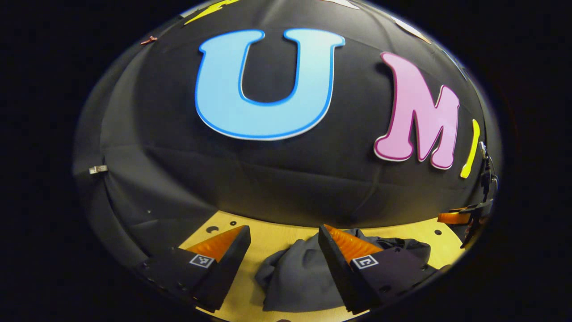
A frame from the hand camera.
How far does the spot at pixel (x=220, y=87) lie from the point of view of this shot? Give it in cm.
That's 23.6 centimetres.
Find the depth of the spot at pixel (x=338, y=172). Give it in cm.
The depth is 29.3 centimetres.
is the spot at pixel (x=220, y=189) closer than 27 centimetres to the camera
no
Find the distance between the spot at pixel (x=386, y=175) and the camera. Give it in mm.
Depth: 280 millimetres.
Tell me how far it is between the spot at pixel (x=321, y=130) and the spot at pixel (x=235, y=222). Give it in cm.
approx 43.5 centimetres
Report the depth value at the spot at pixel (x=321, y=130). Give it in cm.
Estimated at 25.7 centimetres.
